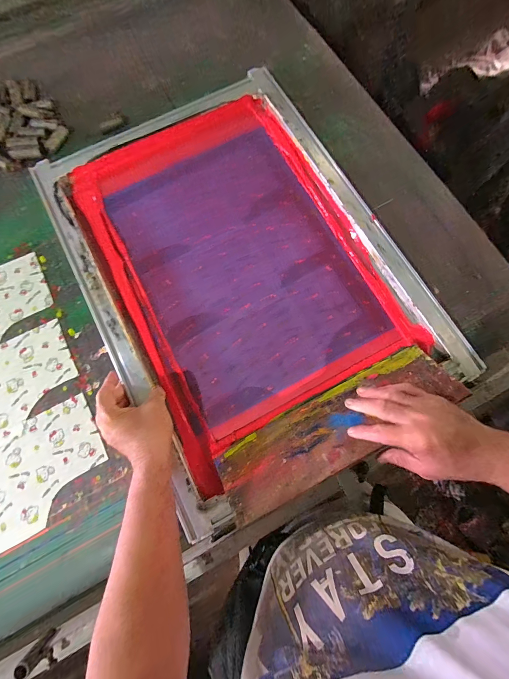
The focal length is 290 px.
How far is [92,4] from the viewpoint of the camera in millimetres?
765

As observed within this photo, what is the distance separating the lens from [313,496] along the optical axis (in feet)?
1.885

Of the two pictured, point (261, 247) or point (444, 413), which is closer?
point (444, 413)

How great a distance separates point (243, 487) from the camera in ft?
1.343

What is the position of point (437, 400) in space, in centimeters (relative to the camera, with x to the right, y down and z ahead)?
(23.7, 7.9, 37.4)

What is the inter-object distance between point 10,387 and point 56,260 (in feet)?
0.810

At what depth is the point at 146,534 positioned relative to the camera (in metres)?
0.338

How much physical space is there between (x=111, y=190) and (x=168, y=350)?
1.233 ft

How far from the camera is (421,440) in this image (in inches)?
13.53

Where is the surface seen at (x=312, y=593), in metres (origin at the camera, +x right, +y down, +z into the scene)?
(0.062, 0.273, 0.310)

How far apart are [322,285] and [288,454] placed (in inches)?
11.84

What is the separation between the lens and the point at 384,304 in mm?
524

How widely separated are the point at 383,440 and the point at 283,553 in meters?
0.211

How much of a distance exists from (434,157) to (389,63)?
0.966 metres

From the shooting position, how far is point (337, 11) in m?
1.668

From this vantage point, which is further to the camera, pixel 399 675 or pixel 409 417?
pixel 409 417

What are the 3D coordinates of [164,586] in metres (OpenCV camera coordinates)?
(-0.098, 0.272, 0.317)

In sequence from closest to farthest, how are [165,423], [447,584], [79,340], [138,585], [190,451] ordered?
[447,584]
[138,585]
[165,423]
[190,451]
[79,340]

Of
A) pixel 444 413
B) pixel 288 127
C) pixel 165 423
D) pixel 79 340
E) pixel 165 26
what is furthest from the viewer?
pixel 165 26

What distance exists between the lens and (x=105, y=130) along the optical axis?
611 millimetres

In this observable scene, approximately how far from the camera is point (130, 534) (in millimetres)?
340

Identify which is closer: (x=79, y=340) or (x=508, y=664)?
(x=508, y=664)

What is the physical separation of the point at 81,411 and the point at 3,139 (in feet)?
2.009
